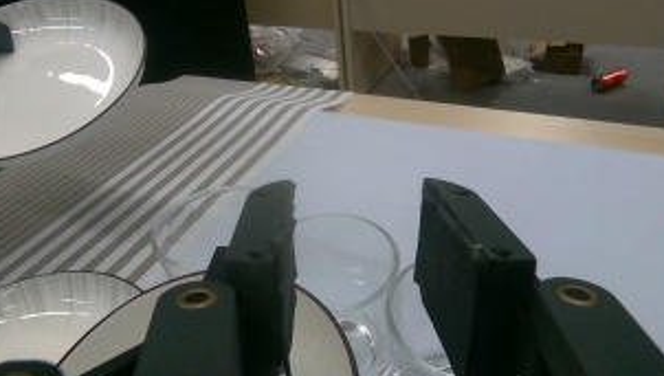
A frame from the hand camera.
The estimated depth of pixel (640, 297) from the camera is 0.312 meters.
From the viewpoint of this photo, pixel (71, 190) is 0.480 meters away.
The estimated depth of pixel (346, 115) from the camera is 0.553 meters.
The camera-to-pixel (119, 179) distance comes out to 0.487 meters.
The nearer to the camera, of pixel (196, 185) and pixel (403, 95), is pixel (196, 185).
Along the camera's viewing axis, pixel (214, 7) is 1.466 meters out.
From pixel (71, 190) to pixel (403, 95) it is 1.775 meters.
